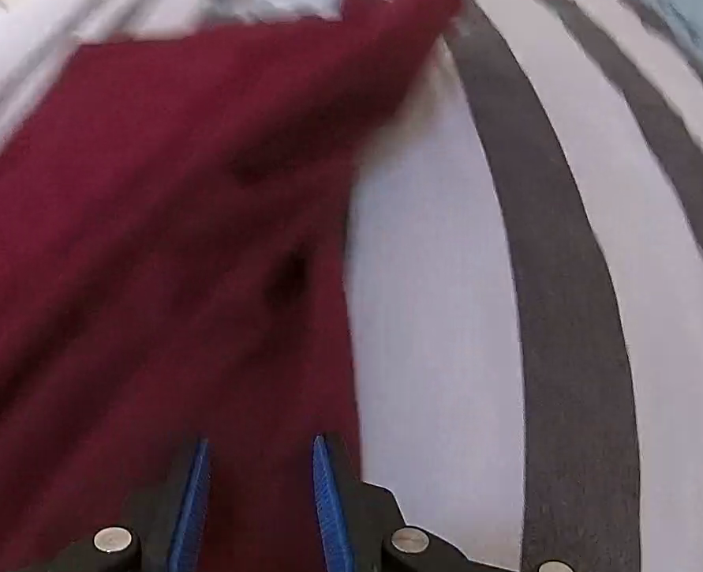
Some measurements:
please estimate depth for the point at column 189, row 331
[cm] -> 13.3 cm
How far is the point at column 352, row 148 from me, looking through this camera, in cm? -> 18.5 cm
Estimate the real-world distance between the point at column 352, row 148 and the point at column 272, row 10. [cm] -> 17.8 cm
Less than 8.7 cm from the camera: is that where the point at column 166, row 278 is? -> no
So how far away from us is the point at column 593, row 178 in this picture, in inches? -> 6.8 in
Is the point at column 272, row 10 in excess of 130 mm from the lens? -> yes
